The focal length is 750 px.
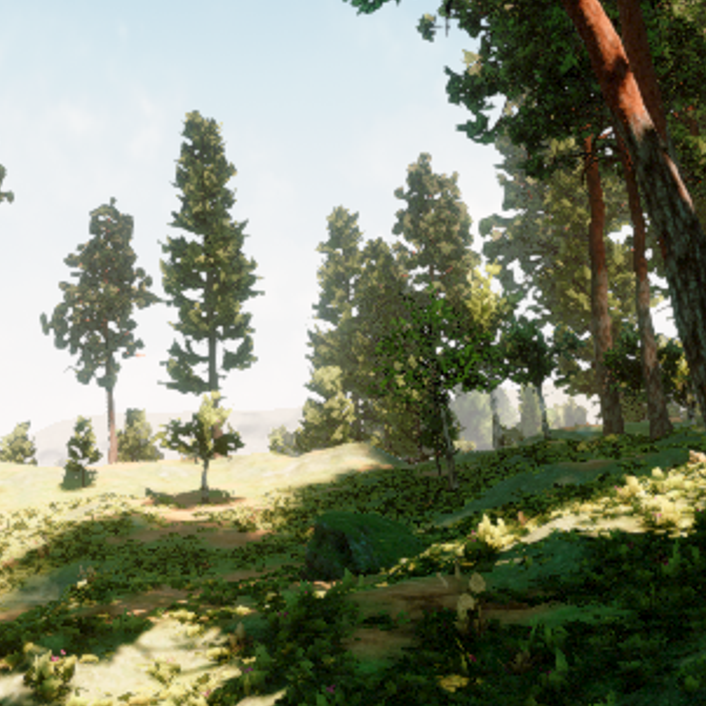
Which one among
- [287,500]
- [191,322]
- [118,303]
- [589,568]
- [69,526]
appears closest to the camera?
[589,568]

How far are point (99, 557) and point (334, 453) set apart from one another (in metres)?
20.7

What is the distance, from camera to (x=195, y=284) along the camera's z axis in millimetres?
50111

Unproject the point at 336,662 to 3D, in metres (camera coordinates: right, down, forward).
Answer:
(-0.26, 3.44, 9.13)

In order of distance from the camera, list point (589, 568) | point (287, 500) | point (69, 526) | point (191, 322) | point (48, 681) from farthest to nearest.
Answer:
point (191, 322), point (287, 500), point (69, 526), point (589, 568), point (48, 681)

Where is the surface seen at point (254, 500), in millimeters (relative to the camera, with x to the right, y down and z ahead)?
(-5103, 7029, 38092)

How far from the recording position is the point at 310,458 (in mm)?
44626

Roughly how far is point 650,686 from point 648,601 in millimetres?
1596

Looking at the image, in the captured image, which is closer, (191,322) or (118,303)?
(191,322)

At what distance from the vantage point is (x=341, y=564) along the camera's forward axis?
17605 mm

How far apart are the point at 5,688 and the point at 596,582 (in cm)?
807

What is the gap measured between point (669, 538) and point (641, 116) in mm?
5996

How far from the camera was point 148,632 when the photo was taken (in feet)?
39.4

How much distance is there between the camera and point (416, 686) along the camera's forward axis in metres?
8.60

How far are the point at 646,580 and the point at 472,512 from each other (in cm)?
1454

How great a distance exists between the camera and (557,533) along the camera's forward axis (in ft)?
41.3

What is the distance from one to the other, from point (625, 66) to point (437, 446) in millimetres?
25140

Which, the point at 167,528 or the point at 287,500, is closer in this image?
the point at 167,528

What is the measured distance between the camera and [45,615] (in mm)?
13349

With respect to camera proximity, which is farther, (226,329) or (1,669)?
(226,329)

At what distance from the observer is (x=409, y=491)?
105ft

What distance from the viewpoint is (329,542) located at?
724 inches

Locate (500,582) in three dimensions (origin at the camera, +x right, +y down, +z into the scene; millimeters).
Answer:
(2088, 3284, 11980)
